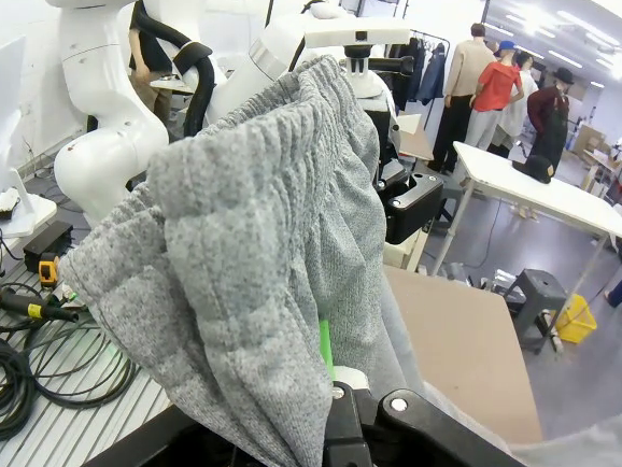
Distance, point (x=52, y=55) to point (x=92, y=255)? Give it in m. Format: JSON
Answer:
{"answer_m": 3.46}
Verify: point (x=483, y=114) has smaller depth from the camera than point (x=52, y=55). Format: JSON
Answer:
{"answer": false}
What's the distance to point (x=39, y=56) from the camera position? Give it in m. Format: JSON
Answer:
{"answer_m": 2.28}
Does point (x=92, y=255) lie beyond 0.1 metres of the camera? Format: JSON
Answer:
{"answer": false}
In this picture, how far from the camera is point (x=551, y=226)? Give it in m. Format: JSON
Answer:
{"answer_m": 3.47}
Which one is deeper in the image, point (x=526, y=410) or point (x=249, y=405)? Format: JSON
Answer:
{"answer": "point (x=526, y=410)"}
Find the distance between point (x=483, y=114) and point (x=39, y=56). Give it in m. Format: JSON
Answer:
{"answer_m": 3.92}
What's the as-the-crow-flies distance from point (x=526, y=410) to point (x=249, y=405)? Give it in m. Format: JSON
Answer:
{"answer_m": 0.67}
